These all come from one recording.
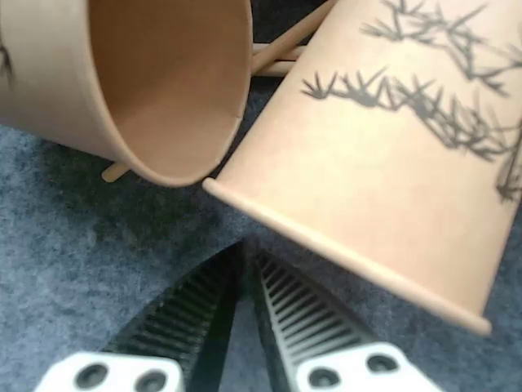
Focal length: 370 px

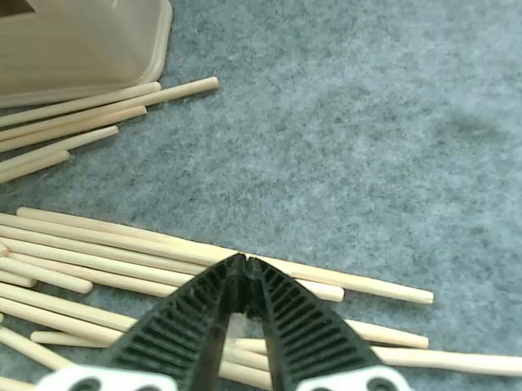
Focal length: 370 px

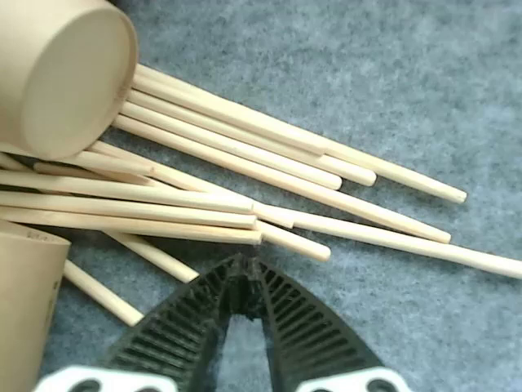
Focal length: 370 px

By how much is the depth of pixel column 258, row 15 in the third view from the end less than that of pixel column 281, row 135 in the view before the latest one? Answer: 2.7cm.
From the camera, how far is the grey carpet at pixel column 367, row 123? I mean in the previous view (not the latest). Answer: Around 16.8cm.
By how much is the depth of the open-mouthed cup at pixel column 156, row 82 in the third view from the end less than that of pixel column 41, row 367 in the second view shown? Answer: 2.9cm.
